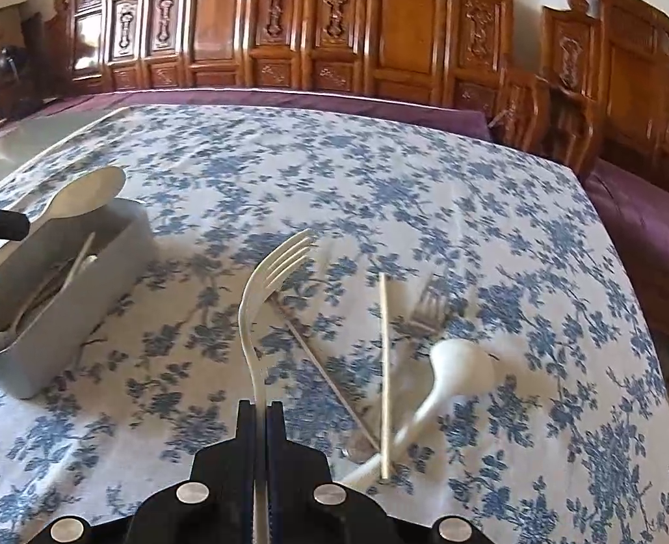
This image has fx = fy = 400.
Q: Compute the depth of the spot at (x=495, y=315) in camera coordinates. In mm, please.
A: It's about 335 mm away.
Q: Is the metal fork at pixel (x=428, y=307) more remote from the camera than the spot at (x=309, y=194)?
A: no
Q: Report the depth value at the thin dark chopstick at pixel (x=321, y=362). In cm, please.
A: About 28.4 cm from the camera.
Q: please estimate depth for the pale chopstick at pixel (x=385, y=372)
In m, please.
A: It's about 0.271 m away.
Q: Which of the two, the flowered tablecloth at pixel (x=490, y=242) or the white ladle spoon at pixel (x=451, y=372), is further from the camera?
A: I think the flowered tablecloth.
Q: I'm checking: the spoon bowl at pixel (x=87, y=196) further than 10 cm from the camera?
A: yes
